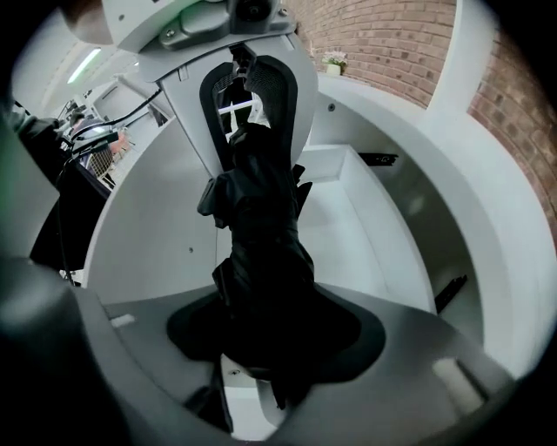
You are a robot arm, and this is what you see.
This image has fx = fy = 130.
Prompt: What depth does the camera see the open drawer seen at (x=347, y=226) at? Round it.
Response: around 0.23 m

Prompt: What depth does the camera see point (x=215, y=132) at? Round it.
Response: around 0.08 m

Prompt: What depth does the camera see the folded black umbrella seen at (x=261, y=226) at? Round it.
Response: around 0.10 m

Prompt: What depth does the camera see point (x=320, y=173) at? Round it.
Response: around 0.28 m

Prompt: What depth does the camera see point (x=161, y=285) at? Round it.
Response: around 0.11 m

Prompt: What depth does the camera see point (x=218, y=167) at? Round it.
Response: around 0.10 m

